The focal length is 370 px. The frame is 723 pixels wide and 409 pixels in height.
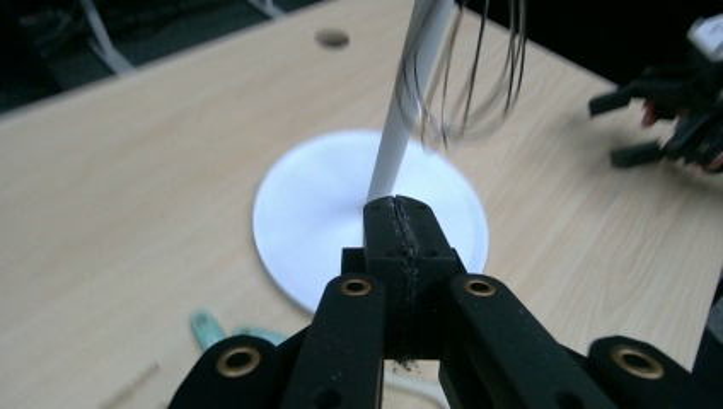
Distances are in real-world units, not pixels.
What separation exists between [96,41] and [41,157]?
4.959 ft

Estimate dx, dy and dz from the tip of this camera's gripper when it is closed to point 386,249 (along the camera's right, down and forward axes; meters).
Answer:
(-0.004, 0.002, -0.033)

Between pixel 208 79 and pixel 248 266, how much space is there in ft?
0.842

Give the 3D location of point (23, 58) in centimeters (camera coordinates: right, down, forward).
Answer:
(-99.7, -43.0, 108.4)

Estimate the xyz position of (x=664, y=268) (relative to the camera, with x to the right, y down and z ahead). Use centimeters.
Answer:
(28.8, 6.1, 34.9)

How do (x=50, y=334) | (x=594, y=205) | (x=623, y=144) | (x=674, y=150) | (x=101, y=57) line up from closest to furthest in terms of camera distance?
(x=50, y=334)
(x=674, y=150)
(x=594, y=205)
(x=623, y=144)
(x=101, y=57)

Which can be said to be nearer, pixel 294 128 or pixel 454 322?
pixel 454 322

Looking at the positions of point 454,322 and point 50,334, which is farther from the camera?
point 50,334

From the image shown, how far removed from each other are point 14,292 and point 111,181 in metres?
0.111

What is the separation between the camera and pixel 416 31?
0.194m

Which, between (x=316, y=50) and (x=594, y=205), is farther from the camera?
(x=316, y=50)

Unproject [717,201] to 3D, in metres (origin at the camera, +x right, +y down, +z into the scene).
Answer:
(0.399, -0.003, 0.413)

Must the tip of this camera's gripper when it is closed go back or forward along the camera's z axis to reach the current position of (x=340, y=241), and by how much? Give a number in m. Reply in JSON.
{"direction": "forward", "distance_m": 0.200}

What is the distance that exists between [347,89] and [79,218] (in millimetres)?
304

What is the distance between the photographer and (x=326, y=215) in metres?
0.326

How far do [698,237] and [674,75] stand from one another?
0.559 feet

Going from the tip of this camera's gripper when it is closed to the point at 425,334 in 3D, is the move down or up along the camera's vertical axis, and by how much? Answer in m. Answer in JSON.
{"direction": "down", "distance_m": 0.021}

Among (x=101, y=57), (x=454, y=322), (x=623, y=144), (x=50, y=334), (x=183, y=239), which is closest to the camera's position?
(x=454, y=322)

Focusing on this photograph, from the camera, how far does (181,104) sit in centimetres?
40.4

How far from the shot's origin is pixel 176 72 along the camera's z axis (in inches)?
17.14

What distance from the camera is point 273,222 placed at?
316 millimetres

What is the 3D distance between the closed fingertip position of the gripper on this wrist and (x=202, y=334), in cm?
20.6

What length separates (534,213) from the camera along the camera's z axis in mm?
371

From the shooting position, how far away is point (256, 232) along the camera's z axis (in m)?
0.307

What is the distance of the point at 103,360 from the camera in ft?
0.805

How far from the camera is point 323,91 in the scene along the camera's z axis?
17.59 inches

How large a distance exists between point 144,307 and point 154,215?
0.274 feet
